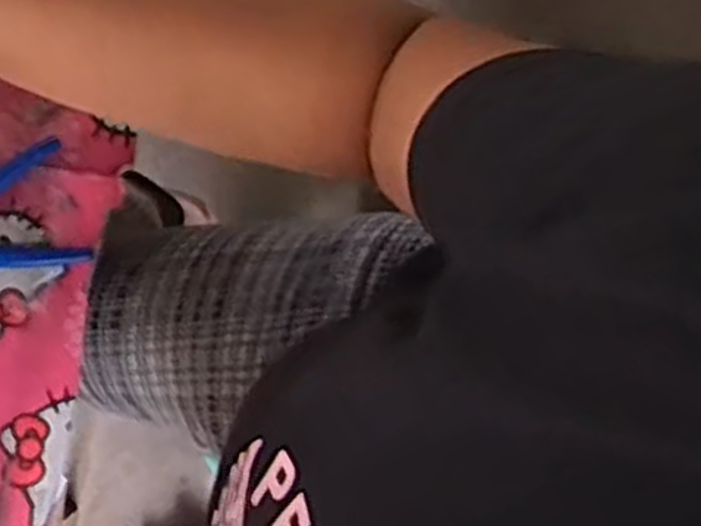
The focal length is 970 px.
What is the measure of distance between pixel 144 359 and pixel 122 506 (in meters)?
0.717

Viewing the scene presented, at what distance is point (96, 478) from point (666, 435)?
115.7cm

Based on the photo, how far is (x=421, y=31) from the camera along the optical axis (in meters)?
0.413

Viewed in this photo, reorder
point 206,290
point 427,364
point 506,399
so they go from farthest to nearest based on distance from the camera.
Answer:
point 206,290 → point 427,364 → point 506,399

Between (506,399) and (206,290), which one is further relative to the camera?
(206,290)

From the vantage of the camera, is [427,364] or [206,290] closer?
[427,364]

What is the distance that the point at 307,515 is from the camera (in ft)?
1.091

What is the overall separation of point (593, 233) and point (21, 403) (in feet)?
1.493

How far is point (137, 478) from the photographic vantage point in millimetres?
1297

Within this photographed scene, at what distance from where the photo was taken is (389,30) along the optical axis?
402 millimetres

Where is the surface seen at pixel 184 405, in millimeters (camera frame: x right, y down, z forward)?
(-110, 92, 642)

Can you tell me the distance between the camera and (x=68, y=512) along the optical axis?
1259 mm

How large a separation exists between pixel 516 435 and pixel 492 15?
4.522ft

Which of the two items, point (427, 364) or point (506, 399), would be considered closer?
point (506, 399)

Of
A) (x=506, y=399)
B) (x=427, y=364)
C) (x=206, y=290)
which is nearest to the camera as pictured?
(x=506, y=399)

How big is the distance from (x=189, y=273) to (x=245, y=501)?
0.292 meters

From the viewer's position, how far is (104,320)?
644mm

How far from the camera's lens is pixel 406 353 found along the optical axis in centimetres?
30.6

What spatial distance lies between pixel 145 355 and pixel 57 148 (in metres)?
0.148

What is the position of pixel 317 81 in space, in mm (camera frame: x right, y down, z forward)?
(-14, -77, 405)

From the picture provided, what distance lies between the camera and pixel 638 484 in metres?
0.233

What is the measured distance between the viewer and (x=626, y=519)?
0.764ft

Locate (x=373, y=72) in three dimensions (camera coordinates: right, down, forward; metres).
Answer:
(0.009, -0.080, 0.404)
